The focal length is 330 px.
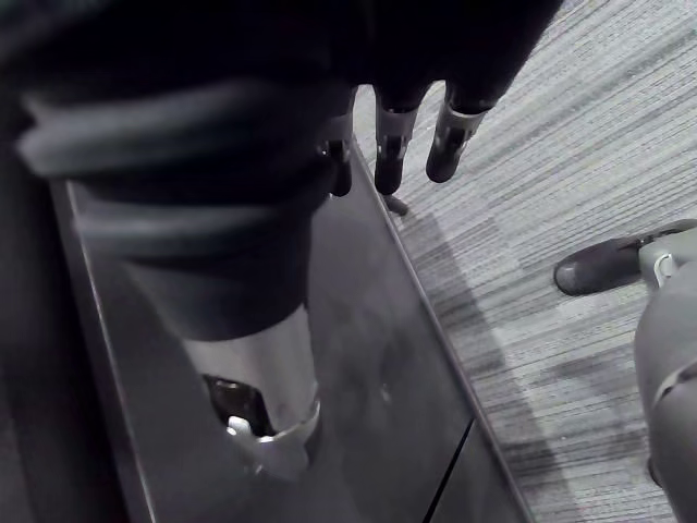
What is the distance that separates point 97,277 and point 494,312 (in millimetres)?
594

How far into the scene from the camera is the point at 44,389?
9.4cm

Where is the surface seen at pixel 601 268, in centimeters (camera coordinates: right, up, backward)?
(38.7, 0.7, -48.3)

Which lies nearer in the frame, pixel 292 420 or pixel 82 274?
pixel 292 420

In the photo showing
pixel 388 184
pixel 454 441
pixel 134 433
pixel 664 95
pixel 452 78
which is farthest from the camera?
pixel 664 95

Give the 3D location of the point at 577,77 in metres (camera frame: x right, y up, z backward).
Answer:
(0.380, 0.311, -0.519)

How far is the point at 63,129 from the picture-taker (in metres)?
0.045

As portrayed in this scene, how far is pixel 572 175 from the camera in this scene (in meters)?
0.523

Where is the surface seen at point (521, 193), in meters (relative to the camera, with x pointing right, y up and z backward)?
(0.311, 0.137, -0.563)

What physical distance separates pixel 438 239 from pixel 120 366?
0.602 m

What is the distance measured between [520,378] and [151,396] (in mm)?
597

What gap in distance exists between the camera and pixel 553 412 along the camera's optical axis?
0.533 metres

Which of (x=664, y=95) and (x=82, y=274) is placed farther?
(x=664, y=95)

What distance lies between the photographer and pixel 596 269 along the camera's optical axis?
48.7 centimetres

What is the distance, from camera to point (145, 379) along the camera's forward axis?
116 mm

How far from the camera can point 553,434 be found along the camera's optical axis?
53.3cm

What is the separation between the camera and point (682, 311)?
165mm

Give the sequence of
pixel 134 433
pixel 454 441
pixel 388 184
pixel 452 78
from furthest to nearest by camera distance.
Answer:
pixel 454 441, pixel 388 184, pixel 134 433, pixel 452 78

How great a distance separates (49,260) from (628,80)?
710 mm

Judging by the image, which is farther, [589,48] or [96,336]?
[589,48]

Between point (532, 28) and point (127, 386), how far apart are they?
14.6 centimetres

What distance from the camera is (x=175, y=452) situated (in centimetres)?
11.2

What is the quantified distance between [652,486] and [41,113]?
0.730 metres
